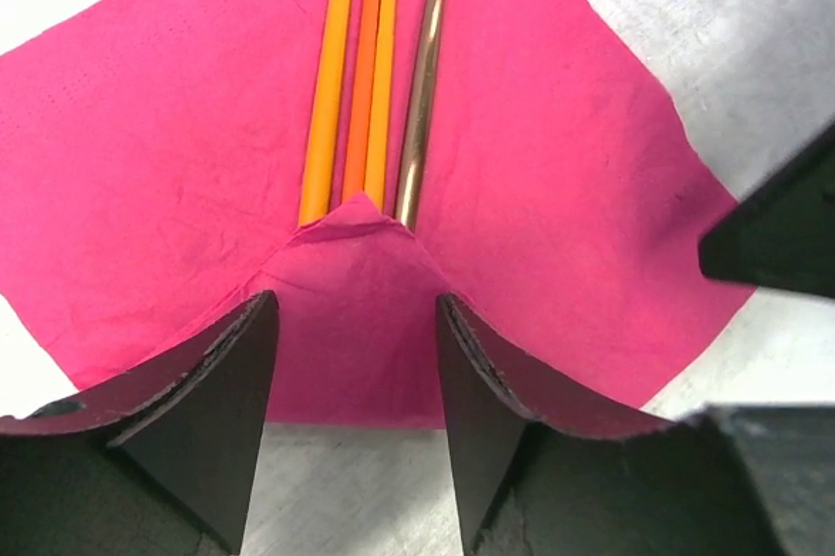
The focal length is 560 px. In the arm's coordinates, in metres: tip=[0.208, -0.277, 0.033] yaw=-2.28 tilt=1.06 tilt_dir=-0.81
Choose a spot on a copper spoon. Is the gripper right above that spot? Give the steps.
Copper spoon: at (410, 182)
Where the gripper would land: (354, 305)
Gap right in the image ≈ 0.017 m
Gap up in the image ≈ 0.037 m
Image right, in the arm's axes = (cos(yaw), sin(yaw)) = (cos(-2.28), sin(-2.28)) = (-0.651, -0.759)
Image up, in the arm's axes = (-sin(yaw), cos(yaw)) = (0.759, -0.651)
Move = gap right · image right + gap up · image up = 0.017 · (-0.651, -0.759) + 0.037 · (0.759, -0.651) = (0.017, -0.037) m
Goal = tip + move = (0.208, -0.277) + (0.017, -0.037) = (0.225, -0.314) m
Length of the move = √(0.017² + (-0.037)²) = 0.041 m
Lined up (within 0.02 m)? 0.041 ≥ 0.02, so no
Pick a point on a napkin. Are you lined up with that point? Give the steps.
Napkin: at (115, 165)
Where the gripper would land: (354, 305)
Gap right in the image ≈ -0.069 m
Gap up in the image ≈ 0.039 m
Image right, in the arm's axes = (cos(yaw), sin(yaw)) = (cos(-2.28), sin(-2.28)) = (-0.651, -0.759)
Image up, in the arm's axes = (-sin(yaw), cos(yaw)) = (0.759, -0.651)
Move = gap right · image right + gap up · image up = -0.069 · (-0.651, -0.759) + 0.039 · (0.759, -0.651) = (0.075, 0.027) m
Goal = tip + move = (0.208, -0.277) + (0.075, 0.027) = (0.283, -0.250) m
Length of the move = √(0.075² + 0.027²) = 0.080 m
Lined up (within 0.02 m)? 0.080 ≥ 0.02, so no
